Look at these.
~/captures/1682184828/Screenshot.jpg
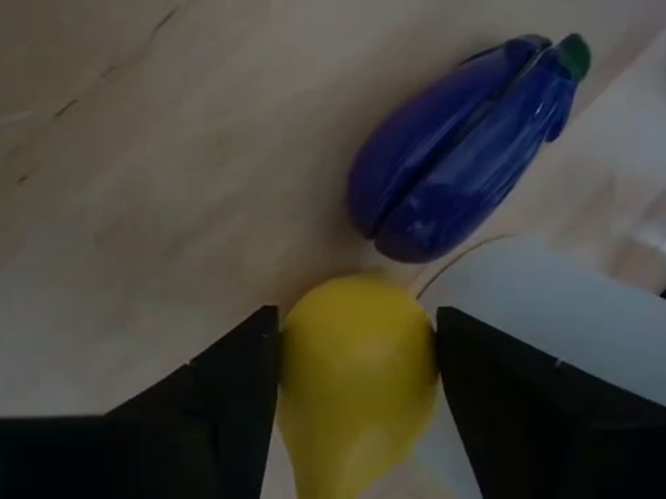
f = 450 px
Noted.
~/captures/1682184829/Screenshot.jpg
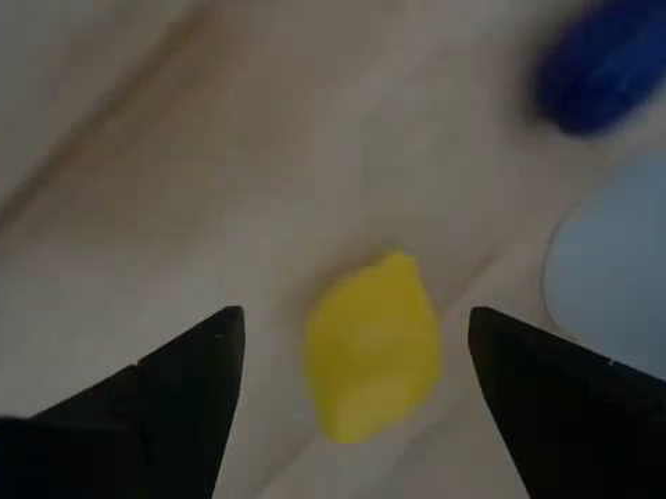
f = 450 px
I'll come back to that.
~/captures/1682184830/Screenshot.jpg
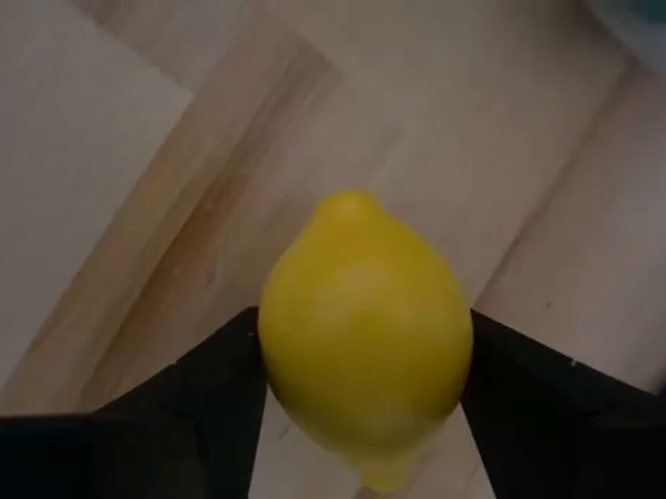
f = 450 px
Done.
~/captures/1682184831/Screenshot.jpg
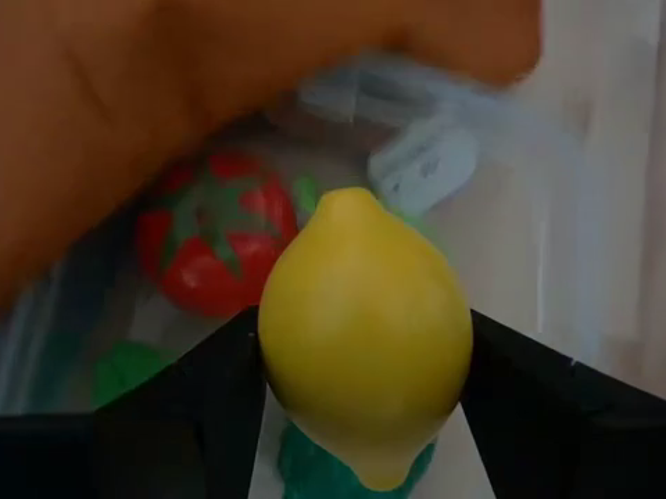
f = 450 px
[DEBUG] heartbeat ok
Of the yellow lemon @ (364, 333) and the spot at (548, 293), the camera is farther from the spot at (548, 293).
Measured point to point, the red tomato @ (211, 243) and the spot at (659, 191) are 26.8 cm apart.
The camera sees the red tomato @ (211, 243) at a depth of 13.6 cm.
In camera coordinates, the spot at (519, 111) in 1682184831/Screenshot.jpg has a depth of 24.9 cm.
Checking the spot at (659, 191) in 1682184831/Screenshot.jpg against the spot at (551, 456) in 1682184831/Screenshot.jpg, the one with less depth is the spot at (551, 456) in 1682184831/Screenshot.jpg.
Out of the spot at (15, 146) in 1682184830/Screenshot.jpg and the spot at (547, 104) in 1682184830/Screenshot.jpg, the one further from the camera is the spot at (547, 104) in 1682184830/Screenshot.jpg.
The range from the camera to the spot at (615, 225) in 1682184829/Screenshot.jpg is 16.8 cm.
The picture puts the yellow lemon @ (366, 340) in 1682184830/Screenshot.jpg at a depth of 7.9 cm.
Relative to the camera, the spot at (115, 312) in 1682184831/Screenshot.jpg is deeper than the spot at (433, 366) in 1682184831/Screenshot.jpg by 8.4 cm.
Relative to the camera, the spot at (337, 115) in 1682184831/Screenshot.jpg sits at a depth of 19.9 cm.
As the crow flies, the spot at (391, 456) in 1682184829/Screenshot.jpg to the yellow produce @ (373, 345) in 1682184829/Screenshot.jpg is 8.3 cm.
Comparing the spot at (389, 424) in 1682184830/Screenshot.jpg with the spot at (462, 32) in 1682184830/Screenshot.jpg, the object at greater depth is the spot at (462, 32) in 1682184830/Screenshot.jpg.
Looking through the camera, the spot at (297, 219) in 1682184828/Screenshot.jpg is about 11.8 cm away.
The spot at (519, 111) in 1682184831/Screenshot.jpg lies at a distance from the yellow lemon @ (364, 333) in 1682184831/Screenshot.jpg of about 21.6 cm.
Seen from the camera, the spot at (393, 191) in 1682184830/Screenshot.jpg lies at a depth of 11.8 cm.
